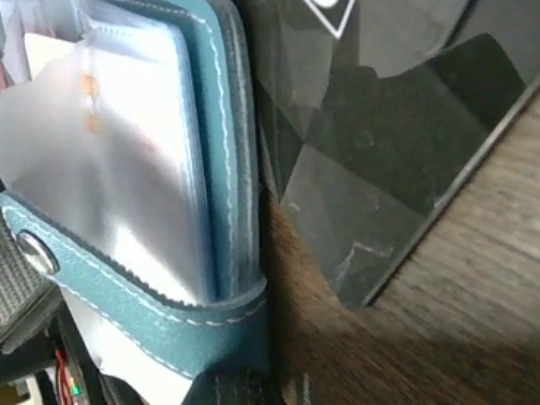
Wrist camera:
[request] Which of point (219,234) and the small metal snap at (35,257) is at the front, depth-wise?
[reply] Point (219,234).
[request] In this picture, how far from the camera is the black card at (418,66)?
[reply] 5.2 cm.
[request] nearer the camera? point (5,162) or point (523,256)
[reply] Point (523,256).
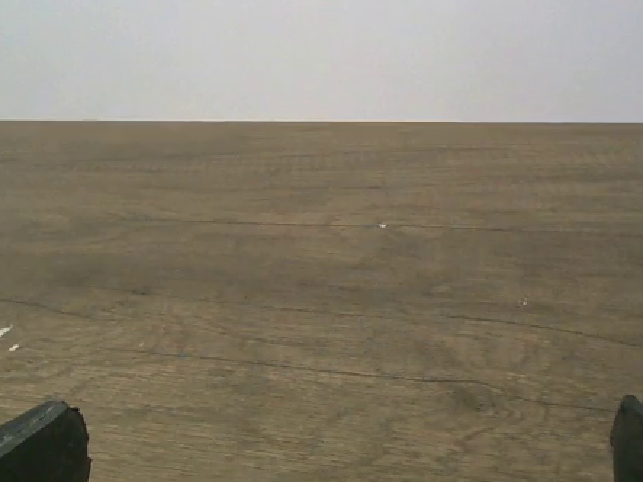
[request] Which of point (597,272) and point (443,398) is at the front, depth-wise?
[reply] Point (443,398).
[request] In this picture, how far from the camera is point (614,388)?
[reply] 24.1 cm.
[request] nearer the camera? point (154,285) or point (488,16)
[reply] Point (154,285).
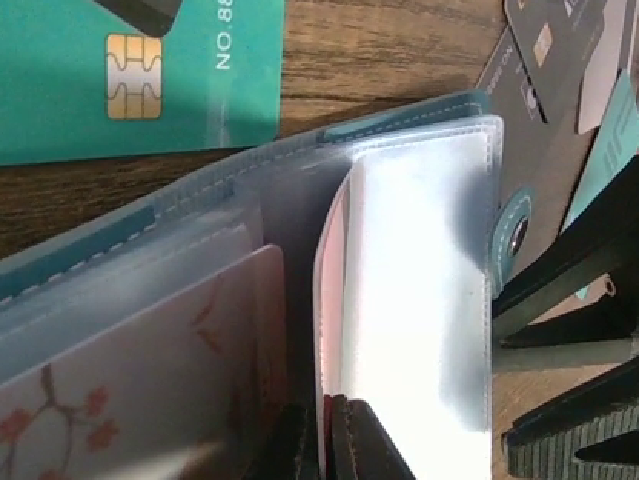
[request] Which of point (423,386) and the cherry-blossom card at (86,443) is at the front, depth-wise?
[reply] The cherry-blossom card at (86,443).
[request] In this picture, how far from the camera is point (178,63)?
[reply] 8.5 cm.
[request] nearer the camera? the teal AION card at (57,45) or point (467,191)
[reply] The teal AION card at (57,45).
